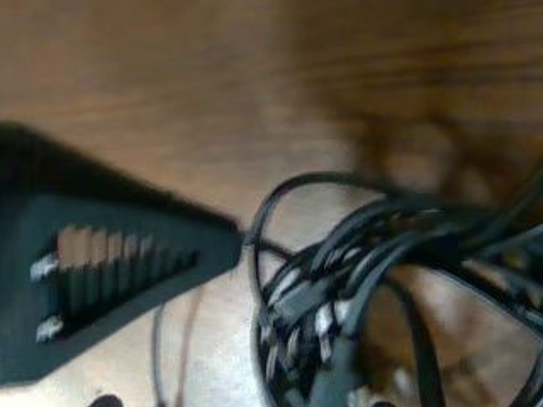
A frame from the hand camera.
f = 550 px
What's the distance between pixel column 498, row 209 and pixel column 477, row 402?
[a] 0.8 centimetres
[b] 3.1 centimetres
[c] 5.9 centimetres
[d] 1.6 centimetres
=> [c]
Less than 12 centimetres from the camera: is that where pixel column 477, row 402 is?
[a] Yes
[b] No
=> [b]
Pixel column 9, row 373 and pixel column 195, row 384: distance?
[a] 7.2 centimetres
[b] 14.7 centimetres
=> [b]
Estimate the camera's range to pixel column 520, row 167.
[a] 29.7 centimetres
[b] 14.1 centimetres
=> [b]
